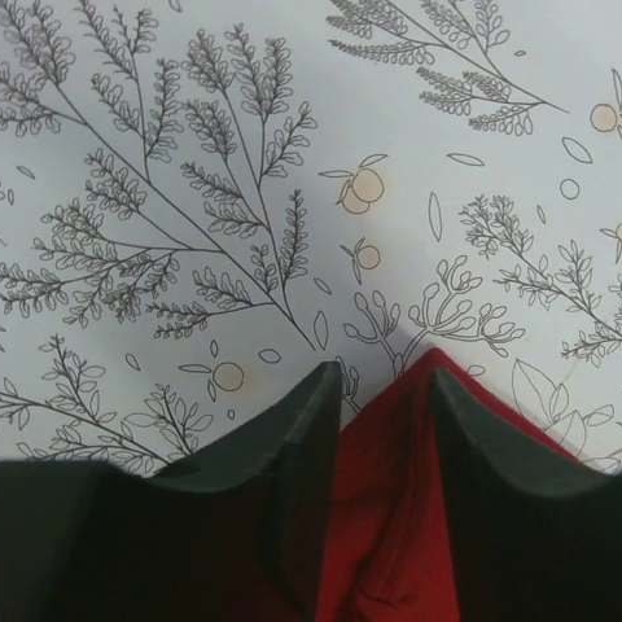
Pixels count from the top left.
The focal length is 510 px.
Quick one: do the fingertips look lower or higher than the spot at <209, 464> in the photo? In the photo, the fingertips appear higher than the spot at <209, 464>.
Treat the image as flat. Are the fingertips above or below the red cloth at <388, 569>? The fingertips appear above the red cloth at <388, 569> in the image.
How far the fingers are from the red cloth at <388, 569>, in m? 0.063 m from the fingertips.
